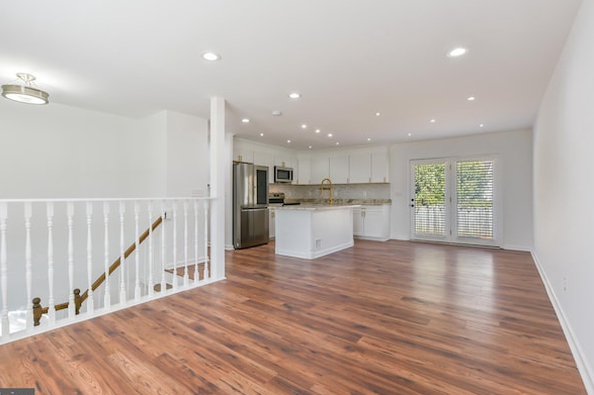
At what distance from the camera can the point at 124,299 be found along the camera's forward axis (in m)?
2.91

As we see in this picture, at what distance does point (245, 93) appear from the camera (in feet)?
12.0

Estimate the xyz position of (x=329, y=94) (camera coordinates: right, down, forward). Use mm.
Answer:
(405, -1311, 3704)

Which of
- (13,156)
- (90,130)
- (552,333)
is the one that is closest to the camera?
(552,333)

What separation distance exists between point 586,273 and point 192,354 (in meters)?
2.64

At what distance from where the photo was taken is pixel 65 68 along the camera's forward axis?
9.35ft

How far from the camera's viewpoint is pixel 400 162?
728 centimetres

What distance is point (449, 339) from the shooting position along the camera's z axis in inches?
89.6

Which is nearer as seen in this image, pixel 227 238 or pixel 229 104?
pixel 229 104

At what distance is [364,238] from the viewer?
7.49 metres

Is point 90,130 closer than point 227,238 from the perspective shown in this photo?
Yes

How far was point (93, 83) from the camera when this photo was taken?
3.28 metres

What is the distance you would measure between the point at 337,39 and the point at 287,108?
1.96 m

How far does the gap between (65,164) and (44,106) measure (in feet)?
2.71

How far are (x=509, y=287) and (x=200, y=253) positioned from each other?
14.5 feet

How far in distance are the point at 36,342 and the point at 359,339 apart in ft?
8.02

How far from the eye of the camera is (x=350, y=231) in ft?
21.2

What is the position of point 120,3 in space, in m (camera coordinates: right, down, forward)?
(-1.18, -1.30, 1.90)

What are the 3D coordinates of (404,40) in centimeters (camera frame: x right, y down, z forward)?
(88, -129, 242)

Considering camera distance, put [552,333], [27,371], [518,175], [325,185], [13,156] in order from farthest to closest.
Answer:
[325,185] > [518,175] > [13,156] > [552,333] > [27,371]

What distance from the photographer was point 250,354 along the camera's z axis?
80.6 inches

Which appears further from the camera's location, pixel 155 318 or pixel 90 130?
pixel 90 130

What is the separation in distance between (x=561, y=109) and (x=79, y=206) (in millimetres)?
5980
